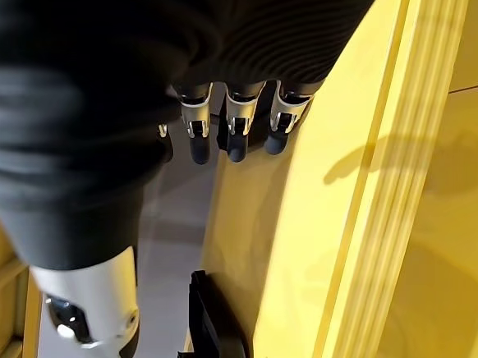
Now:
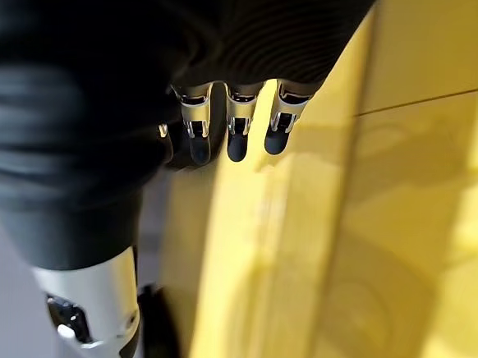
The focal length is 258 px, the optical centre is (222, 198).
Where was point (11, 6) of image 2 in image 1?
on the gripper
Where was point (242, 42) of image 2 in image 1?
on the gripper
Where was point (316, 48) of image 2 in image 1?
on the gripper
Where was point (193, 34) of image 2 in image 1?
on the gripper
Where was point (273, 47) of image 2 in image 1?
on the gripper
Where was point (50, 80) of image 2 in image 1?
on the gripper
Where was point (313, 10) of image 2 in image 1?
on the gripper
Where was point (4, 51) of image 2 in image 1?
on the gripper
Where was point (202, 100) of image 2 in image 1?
on the gripper
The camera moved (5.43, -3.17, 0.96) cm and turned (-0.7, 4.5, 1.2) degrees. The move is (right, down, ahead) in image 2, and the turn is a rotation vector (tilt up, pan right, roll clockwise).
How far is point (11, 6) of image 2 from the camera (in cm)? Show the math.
Match in image 1: it moves with the camera, so can't triangulate
Depth by eye ≈ 3.6 cm
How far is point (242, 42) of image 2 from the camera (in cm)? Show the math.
Match in image 1: it moves with the camera, so can't triangulate
Depth by eye ≈ 6.8 cm
